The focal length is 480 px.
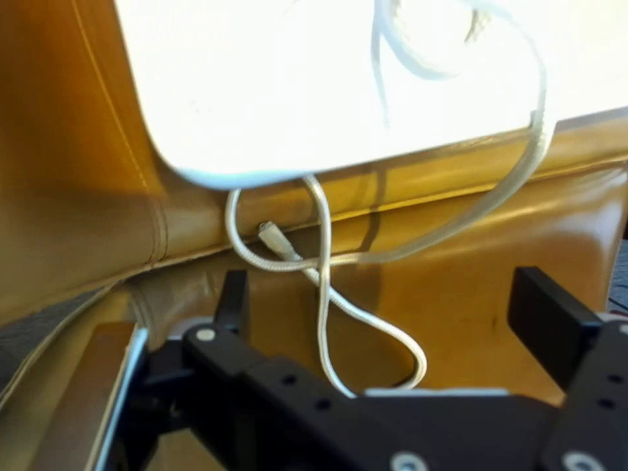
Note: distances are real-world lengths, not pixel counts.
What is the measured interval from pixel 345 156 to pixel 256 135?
149 millimetres

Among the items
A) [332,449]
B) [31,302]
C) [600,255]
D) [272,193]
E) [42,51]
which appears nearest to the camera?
[332,449]

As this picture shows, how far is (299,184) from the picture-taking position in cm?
31.9

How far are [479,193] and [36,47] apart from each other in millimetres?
299

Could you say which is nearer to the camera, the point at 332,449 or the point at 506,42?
the point at 332,449

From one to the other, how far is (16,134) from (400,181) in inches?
9.27

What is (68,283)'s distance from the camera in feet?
0.662

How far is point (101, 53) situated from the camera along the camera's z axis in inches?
10.85

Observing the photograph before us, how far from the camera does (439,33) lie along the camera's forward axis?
1.084 ft

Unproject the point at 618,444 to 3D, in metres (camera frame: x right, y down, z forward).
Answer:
(0.048, 0.033, 0.078)

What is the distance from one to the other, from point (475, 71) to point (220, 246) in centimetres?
21.7

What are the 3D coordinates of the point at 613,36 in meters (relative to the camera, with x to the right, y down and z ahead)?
(0.224, -0.150, 0.369)

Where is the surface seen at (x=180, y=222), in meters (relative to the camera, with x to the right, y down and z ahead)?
(-0.080, -0.008, 0.283)

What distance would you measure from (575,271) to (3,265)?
402mm

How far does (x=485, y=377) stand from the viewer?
1.348ft

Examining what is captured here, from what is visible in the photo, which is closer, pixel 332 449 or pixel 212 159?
pixel 332 449

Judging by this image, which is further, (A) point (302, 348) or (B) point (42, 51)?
(A) point (302, 348)

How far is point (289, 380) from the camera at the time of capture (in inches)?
3.64

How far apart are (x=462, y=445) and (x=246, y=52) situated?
280 mm

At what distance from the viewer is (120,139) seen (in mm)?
267

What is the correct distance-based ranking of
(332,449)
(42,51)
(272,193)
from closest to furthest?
(332,449) < (42,51) < (272,193)

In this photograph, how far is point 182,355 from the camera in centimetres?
11.2

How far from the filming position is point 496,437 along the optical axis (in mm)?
89
